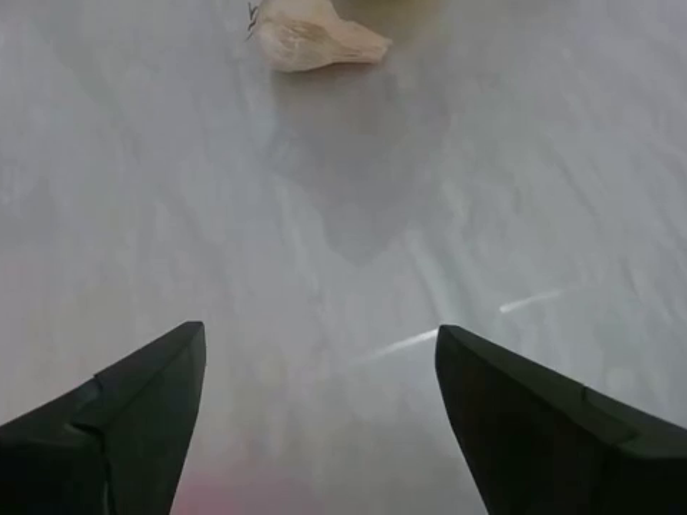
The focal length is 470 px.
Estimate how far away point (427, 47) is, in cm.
23.1
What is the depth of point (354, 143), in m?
0.216
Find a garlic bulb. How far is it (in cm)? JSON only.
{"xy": [309, 40], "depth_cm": 21.0}
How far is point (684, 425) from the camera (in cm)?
15.0
